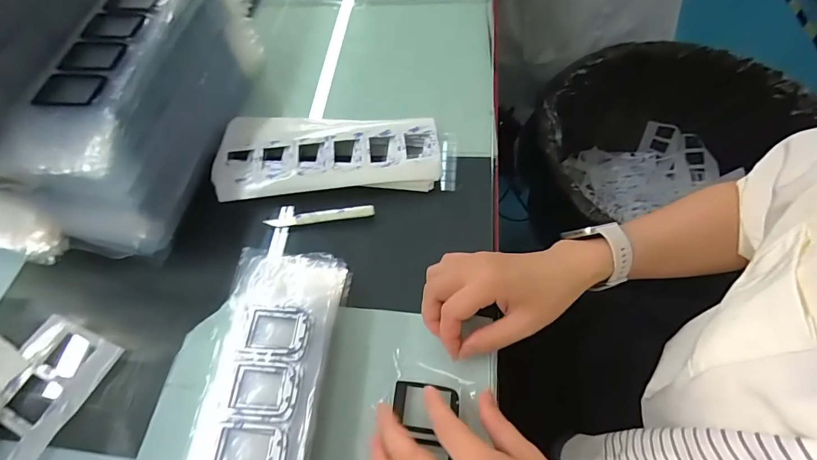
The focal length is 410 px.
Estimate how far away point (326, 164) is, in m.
0.44
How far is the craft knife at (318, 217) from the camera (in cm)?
41.6
